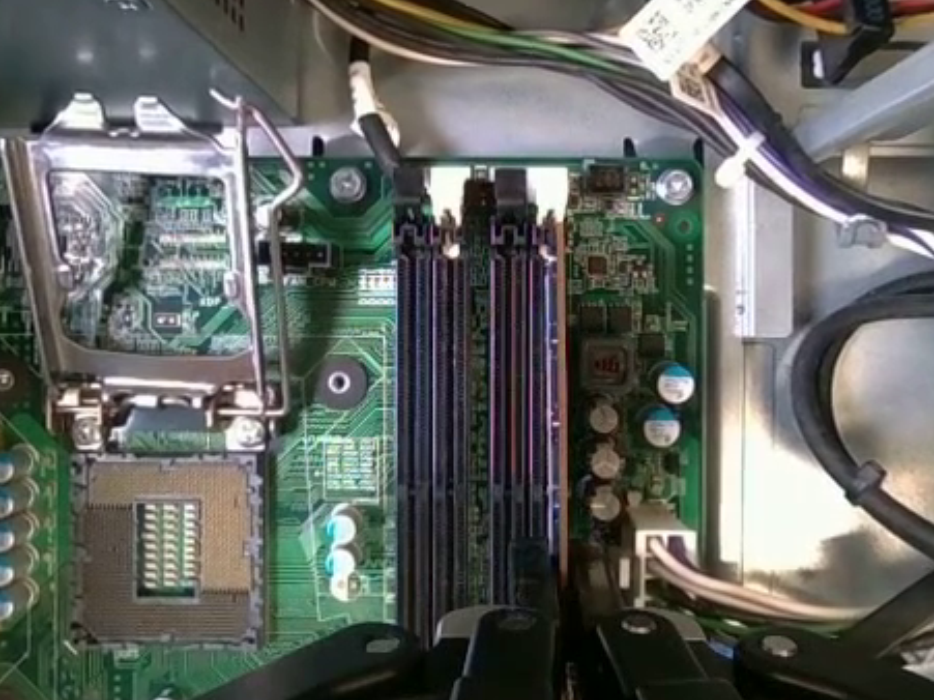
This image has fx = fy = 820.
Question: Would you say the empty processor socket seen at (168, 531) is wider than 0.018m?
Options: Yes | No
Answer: Yes

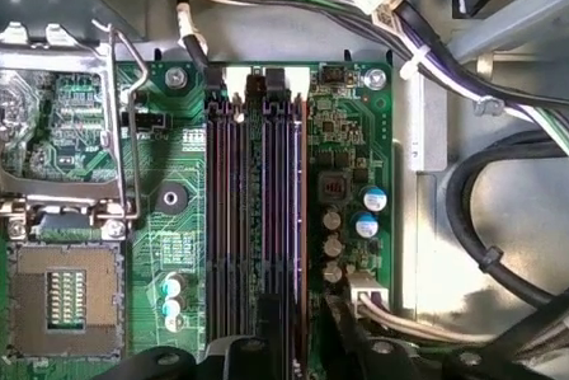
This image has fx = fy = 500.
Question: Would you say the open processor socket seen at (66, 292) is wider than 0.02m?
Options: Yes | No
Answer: Yes

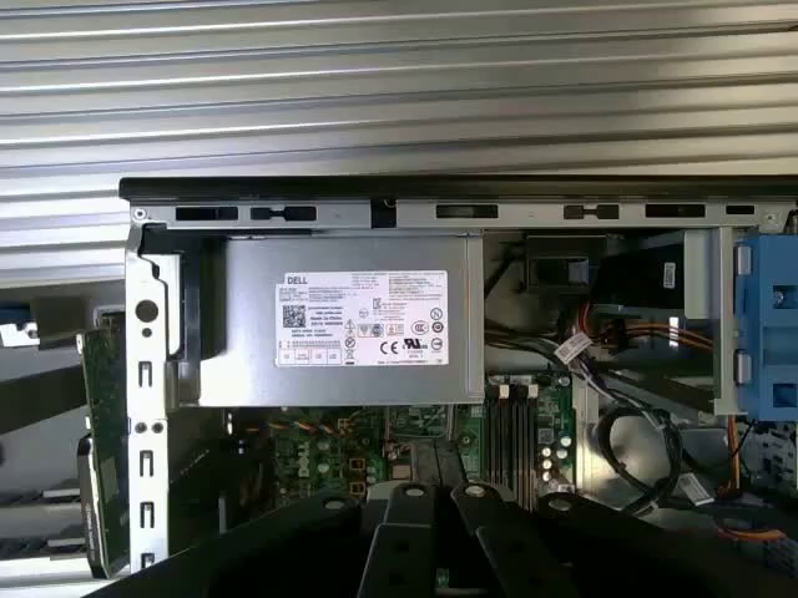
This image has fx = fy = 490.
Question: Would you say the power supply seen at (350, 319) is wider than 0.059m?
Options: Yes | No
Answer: Yes

